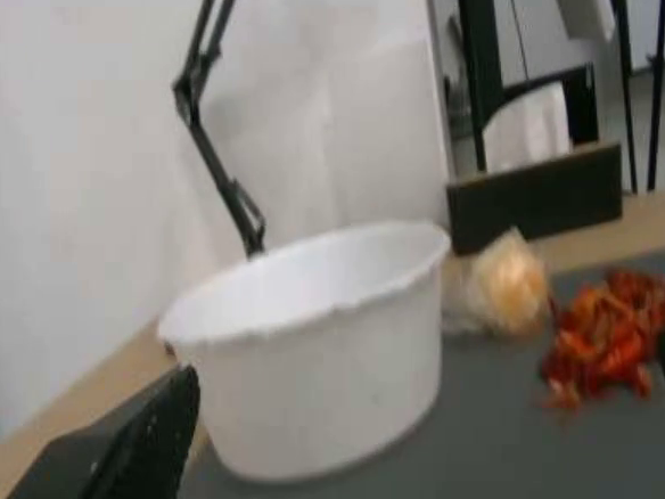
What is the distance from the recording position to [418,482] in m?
0.319

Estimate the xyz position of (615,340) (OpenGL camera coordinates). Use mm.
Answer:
(200, -47, -371)

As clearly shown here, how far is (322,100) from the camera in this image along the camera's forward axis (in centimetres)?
84.4

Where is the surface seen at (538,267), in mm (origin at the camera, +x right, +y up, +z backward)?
(182, -12, -476)

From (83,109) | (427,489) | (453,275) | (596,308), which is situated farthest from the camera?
(83,109)

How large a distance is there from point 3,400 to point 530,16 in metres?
2.329

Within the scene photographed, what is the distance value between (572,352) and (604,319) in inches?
1.58

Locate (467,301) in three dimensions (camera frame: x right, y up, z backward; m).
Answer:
(0.118, -0.034, -0.472)

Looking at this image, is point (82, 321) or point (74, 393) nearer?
point (74, 393)

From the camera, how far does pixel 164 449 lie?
0.337 feet

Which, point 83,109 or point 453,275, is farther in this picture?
point 83,109

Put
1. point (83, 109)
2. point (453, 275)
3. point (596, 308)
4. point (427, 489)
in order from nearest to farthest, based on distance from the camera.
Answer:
point (427, 489)
point (596, 308)
point (453, 275)
point (83, 109)

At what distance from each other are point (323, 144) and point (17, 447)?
0.497 meters

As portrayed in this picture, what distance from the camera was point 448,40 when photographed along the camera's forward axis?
8.073ft

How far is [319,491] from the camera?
1.125ft

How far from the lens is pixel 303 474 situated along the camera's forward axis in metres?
0.355

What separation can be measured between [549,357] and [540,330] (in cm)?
7.5

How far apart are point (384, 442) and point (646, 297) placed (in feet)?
0.731

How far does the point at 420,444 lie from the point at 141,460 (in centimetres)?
28.7

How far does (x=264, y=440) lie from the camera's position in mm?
351

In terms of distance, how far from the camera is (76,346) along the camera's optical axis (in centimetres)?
100.7

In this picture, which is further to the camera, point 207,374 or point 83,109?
point 83,109

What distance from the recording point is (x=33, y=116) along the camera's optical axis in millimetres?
947
